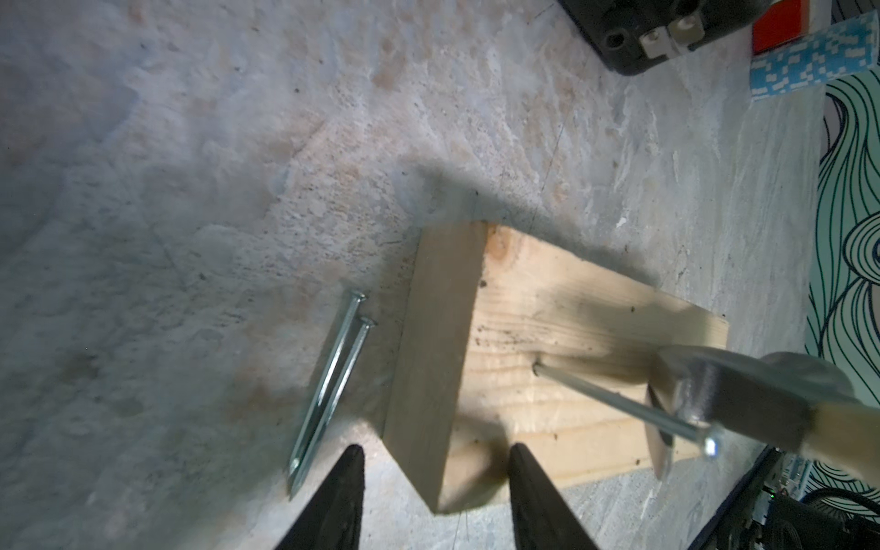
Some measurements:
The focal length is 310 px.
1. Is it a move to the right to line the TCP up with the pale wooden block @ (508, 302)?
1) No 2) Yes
2
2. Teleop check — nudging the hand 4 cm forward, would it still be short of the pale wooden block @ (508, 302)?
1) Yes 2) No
2
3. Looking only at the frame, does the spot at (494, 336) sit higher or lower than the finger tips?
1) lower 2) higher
2
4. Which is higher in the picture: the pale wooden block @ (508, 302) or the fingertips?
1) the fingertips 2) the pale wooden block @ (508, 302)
2
